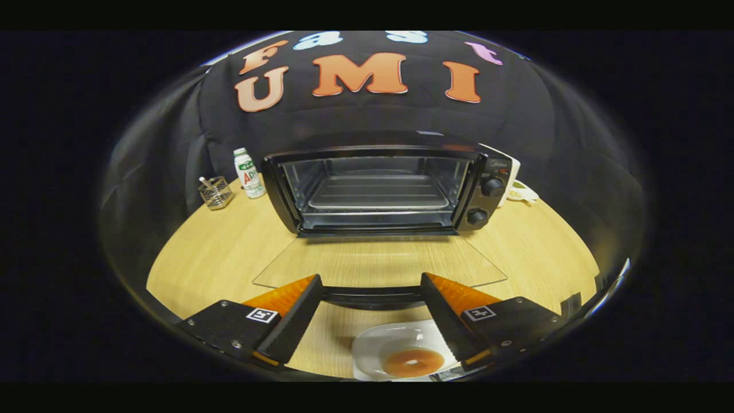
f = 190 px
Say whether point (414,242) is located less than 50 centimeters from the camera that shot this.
yes
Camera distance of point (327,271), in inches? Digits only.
10.4
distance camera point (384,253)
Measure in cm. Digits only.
29.6
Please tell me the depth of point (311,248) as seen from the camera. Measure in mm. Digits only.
310
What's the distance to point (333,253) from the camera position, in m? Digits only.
0.298
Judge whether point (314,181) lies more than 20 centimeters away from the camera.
yes
